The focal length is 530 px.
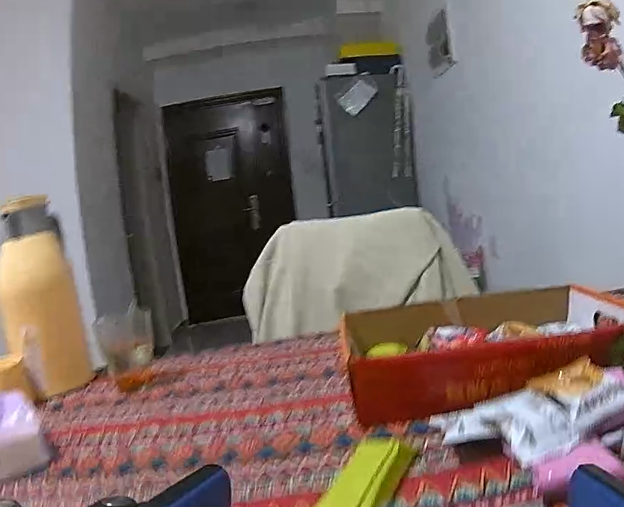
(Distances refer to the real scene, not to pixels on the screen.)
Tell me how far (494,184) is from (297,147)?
10.261 ft

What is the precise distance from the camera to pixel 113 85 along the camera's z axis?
3.48 metres

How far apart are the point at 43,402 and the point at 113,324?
0.17 metres

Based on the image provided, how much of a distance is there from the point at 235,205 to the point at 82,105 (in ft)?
7.40

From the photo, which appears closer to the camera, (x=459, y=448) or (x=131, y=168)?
(x=459, y=448)

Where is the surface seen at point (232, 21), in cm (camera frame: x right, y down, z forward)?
(-75.1, -205.5, 436.7)

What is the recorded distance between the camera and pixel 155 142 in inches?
186.73

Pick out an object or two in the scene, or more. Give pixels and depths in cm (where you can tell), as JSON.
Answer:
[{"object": "pink packet", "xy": [573, 459]}, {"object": "red cardboard box", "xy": [498, 363], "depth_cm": 45.8}, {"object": "yellow-green packet", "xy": [356, 498], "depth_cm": 31.5}, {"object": "patterned tablecloth", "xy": [192, 420], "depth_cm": 55.7}]

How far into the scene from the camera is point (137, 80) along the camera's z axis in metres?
4.20

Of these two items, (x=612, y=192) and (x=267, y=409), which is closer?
(x=267, y=409)

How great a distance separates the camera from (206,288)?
496.8 centimetres

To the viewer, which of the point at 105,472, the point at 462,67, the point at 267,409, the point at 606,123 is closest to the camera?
the point at 105,472

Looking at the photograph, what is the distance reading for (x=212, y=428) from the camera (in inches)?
20.81

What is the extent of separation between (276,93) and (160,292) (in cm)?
210.7

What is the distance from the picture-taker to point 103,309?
291.8 centimetres

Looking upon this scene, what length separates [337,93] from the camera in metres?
3.23

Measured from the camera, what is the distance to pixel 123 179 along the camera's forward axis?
3.88 meters

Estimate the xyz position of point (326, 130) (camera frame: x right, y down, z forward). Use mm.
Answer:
(72, -762, 3255)
